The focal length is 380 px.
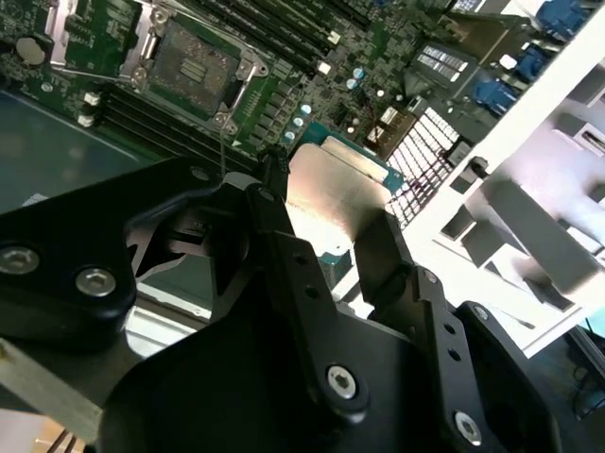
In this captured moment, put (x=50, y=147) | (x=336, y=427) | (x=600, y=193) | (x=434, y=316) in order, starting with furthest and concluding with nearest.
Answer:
1. (x=600, y=193)
2. (x=50, y=147)
3. (x=434, y=316)
4. (x=336, y=427)

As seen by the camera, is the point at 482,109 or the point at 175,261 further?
the point at 482,109

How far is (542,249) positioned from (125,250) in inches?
12.36

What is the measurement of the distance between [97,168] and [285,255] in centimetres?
26.4

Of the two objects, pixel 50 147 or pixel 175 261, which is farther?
pixel 50 147

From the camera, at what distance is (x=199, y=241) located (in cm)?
10.8

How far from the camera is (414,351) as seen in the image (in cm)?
9.0

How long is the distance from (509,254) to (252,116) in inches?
12.06

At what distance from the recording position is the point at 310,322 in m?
0.07

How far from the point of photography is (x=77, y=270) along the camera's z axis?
0.212 feet

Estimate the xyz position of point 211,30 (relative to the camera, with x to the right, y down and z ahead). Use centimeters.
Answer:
(-6.8, -14.6, 28.1)

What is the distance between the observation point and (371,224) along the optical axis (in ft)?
0.53

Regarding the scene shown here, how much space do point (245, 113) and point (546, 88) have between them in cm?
22.2

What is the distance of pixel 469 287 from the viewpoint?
43.9 cm

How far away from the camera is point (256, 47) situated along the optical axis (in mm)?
287

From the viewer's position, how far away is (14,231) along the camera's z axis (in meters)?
0.07

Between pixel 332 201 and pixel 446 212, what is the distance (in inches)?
2.76

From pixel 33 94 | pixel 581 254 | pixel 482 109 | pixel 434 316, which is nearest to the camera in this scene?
pixel 434 316

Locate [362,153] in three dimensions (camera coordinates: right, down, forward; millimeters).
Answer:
(24, -28, 148)

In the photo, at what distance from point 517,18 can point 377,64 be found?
0.406 ft

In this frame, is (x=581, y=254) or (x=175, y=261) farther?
(x=581, y=254)

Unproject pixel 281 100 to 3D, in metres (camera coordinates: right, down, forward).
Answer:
(-0.016, -0.100, 0.303)

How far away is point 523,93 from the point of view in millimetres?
159
